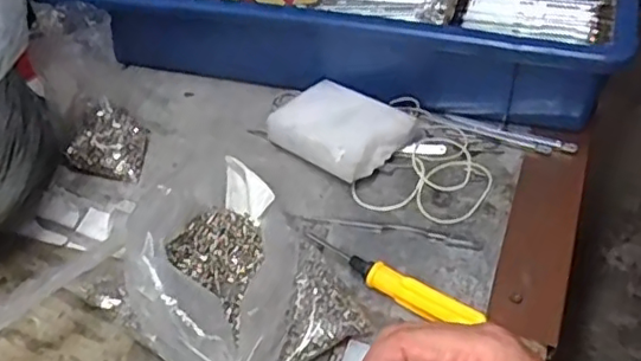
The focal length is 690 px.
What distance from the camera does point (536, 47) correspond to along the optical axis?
1.314 ft

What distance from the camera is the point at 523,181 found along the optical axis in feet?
1.429

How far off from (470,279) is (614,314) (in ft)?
2.563

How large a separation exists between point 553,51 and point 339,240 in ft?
0.550

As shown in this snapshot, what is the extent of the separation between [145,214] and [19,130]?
9.2 cm

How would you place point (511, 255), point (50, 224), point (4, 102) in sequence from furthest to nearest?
1. point (50, 224)
2. point (511, 255)
3. point (4, 102)

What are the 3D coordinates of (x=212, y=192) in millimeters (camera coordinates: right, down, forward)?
(-69, 8, 441)

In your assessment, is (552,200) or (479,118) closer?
(552,200)

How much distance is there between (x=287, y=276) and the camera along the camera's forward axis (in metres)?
0.378

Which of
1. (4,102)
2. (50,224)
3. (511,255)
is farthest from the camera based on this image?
(50,224)

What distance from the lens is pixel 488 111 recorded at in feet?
1.533

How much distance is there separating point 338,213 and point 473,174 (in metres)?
0.091

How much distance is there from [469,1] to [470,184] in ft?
0.443

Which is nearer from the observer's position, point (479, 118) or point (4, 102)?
point (4, 102)

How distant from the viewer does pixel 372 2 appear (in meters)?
0.533

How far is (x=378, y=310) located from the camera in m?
0.380

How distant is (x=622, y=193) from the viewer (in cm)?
121.9

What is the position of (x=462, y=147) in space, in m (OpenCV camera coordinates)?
(0.095, -0.022, 0.456)

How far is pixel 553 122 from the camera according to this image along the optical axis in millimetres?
462

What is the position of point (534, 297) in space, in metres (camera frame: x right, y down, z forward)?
(0.116, 0.063, 0.370)

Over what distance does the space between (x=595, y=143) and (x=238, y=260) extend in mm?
1046

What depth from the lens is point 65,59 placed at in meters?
0.437

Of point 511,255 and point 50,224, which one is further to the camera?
point 50,224
